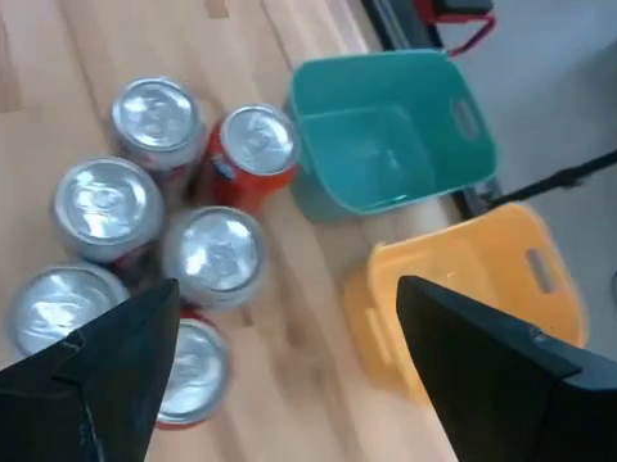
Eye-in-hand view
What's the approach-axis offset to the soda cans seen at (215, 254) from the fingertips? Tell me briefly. 13.1 cm from the fingertips.
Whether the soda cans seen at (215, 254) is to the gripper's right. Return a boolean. False
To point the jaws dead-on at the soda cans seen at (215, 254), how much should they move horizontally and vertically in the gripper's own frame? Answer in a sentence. You'd move 3.7 cm left and 4.6 cm down.
